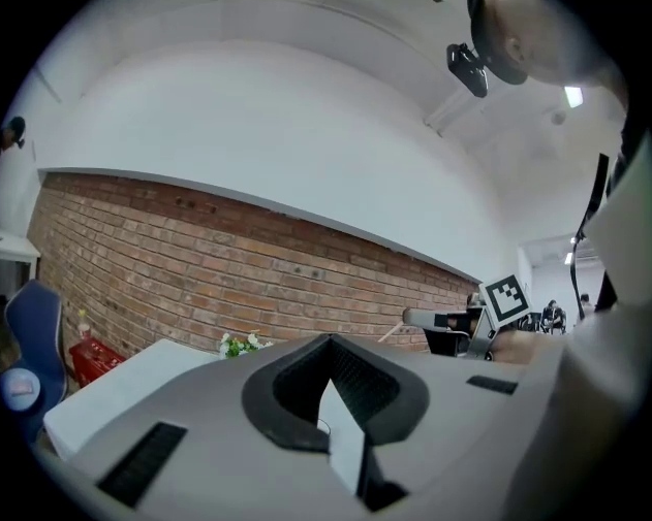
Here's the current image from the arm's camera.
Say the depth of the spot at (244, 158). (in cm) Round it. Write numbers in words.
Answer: fifty-two centimetres
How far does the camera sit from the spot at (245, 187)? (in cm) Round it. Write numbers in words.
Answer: fifty-two centimetres
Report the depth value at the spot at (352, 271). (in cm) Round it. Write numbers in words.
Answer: seventy-eight centimetres
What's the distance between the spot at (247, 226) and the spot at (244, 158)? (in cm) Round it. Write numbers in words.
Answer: twenty-nine centimetres
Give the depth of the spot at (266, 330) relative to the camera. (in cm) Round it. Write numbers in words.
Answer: sixty-two centimetres
